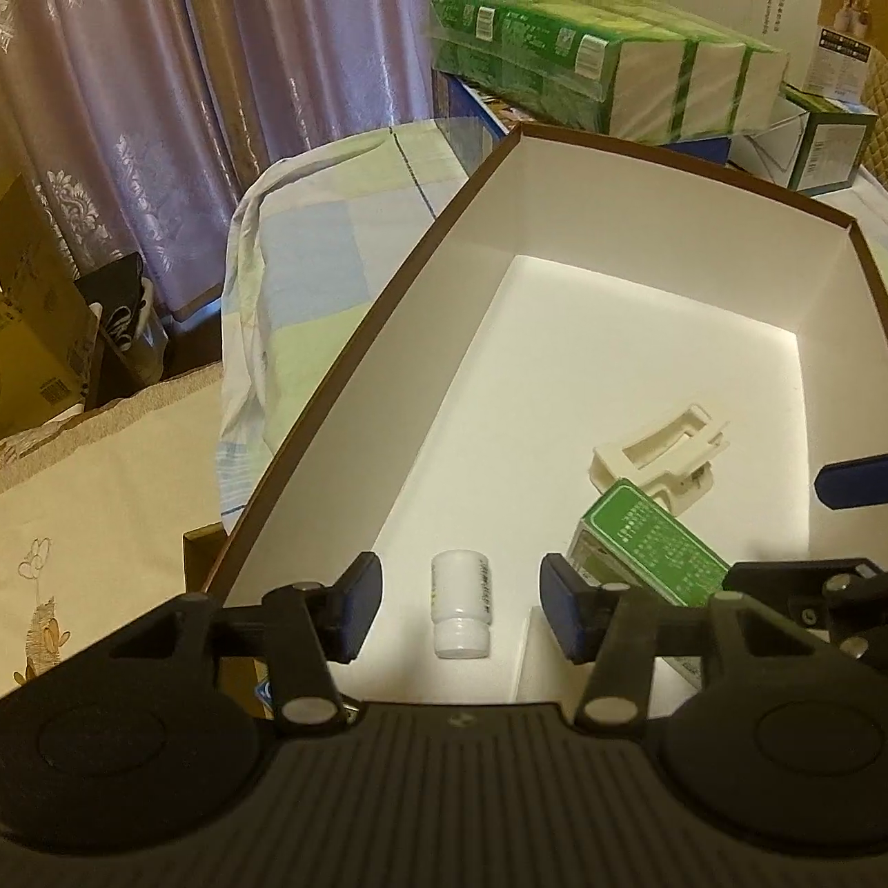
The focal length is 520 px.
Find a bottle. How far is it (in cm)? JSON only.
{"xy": [461, 602], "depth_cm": 22.3}
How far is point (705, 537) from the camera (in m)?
0.259
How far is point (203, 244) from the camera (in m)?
1.313
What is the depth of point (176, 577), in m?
0.529
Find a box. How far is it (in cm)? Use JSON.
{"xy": [363, 386], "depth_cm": 20.1}
